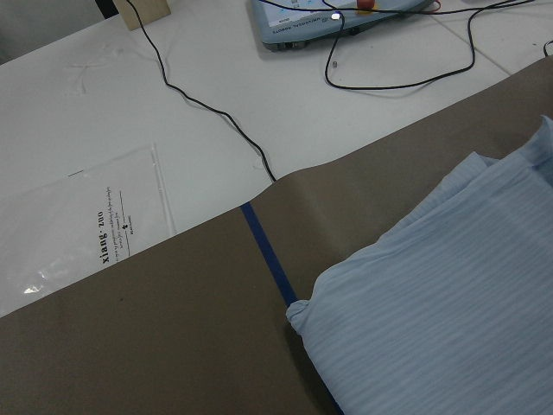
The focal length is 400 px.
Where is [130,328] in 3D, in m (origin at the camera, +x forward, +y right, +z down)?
(0.337, -0.123, 0.100)

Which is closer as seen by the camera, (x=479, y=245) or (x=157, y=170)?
(x=479, y=245)

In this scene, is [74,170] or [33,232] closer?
[33,232]

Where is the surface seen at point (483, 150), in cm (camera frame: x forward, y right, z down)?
(36.8, 18.9, -5.5)

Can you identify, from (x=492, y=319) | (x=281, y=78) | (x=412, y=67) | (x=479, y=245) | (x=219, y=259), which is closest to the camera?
(x=492, y=319)

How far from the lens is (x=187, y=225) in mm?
510

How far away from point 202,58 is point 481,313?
0.61 m

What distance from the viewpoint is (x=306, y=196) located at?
0.37 m

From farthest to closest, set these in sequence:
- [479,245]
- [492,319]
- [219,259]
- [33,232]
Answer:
[33,232] > [219,259] > [479,245] > [492,319]

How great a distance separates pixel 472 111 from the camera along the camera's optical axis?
0.39m

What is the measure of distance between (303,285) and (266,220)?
72 mm

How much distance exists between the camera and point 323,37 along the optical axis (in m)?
0.67

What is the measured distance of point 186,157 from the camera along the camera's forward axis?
1.902 ft

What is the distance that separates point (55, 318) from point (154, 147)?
31.3cm

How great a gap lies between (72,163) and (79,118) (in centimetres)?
10.7

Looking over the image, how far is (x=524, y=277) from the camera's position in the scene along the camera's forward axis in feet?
0.98

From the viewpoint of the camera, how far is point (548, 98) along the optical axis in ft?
1.26

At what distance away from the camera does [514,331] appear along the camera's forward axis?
0.28m

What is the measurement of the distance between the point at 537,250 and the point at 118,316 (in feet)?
1.13

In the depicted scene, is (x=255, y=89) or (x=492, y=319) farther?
(x=255, y=89)

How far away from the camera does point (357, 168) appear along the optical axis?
383mm

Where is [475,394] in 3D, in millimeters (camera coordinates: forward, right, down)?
(260, 129, 120)

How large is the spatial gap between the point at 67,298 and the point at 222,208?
0.21 meters
